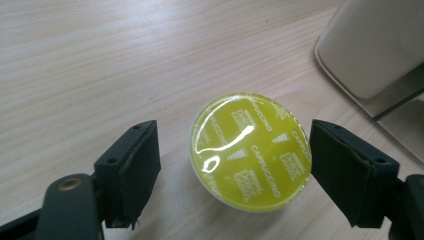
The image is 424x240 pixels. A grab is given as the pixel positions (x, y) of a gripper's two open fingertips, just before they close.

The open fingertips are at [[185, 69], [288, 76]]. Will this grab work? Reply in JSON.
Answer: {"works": false, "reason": "misses"}

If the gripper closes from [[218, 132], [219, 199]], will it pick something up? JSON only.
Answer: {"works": false, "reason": "too_narrow"}

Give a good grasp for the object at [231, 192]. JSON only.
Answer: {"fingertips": [[184, 120], [295, 214]]}

